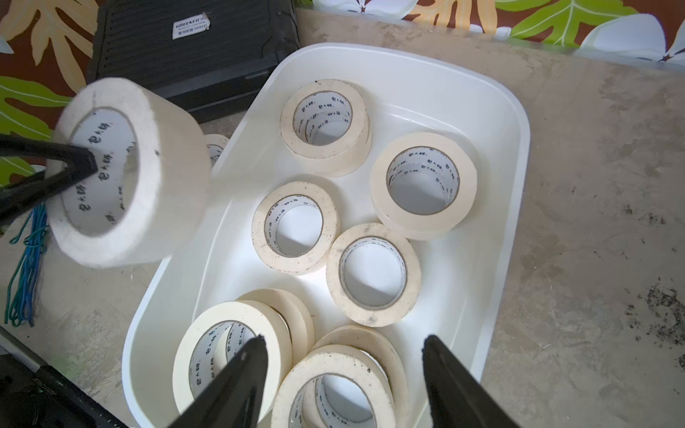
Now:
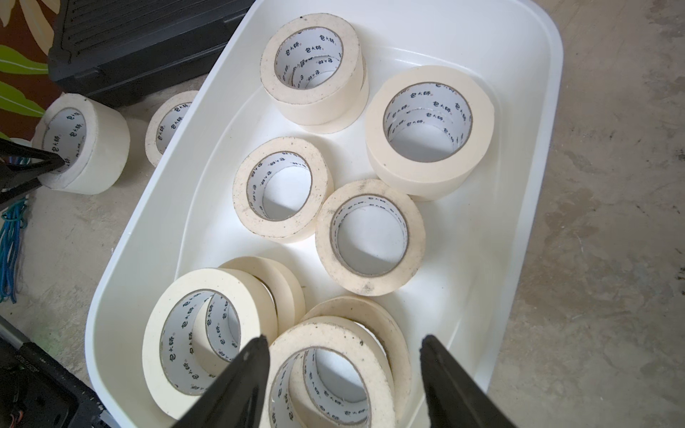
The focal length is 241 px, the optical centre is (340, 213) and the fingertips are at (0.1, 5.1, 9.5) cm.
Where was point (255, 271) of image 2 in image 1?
[272, 303]
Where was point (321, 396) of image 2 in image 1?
[330, 417]
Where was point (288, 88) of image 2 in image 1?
[305, 144]
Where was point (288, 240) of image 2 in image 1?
[300, 274]
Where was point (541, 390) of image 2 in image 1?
[518, 410]
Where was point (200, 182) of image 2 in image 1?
[223, 219]
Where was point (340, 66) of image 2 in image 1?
[349, 128]
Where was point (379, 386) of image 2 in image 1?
[384, 407]
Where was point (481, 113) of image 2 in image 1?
[466, 175]
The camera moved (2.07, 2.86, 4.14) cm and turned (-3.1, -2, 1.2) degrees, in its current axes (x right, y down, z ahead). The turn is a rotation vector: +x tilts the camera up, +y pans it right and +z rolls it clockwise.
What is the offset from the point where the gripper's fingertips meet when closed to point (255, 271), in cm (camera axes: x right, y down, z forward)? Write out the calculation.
Match in image 1: (272, 303)
Lens distortion: small
With the camera's turn undone = (272, 303) rotated by (3.1, 2, -1.2) degrees = (284, 289)
Parallax in x = 284 - 255 = 29 px
Pixels from centre = 284 - 340 = -56 px
Depth = (focal length * move right - pixels from centre * move ahead) / parallax = (241 * 2.07 - (-56) * 4.14) / 29 = (498.87 - (-231.84)) / 29 = 730.71 / 29 = 25.2 cm
Right of the camera: about -9.0 cm
Down from the camera: about 5.7 cm
Offset = (right, down, depth) - fingertips = (-9.0, 5.7, 25.2) - (0.1, 5.1, 9.5) = (-9.1, 0.6, 15.7) cm
Is that point where the fingertips would close? no
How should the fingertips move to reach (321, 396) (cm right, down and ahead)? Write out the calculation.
Match in image 1: (330, 417)
Lens distortion: small
With the camera's turn undone = (330, 417) rotated by (3.1, 2, -1.2) degrees = (343, 396)
Parallax in x = 343 - 321 = 22 px
Pixels from centre = 343 - 340 = 3 px
Depth = (focal length * move right - pixels from centre * move ahead) / parallax = (241 * 2.07 - 3 * 4.14) / 22 = (498.87 - 12.42) / 22 = 486.45 / 22 = 22.1 cm
Right of the camera: about -1.8 cm
Down from the camera: about 15.7 cm
Offset = (right, down, depth) - fingertips = (-1.8, 15.7, 22.1) - (0.1, 5.1, 9.5) = (-1.9, 10.6, 12.6) cm
Is that point where the fingertips would close? no
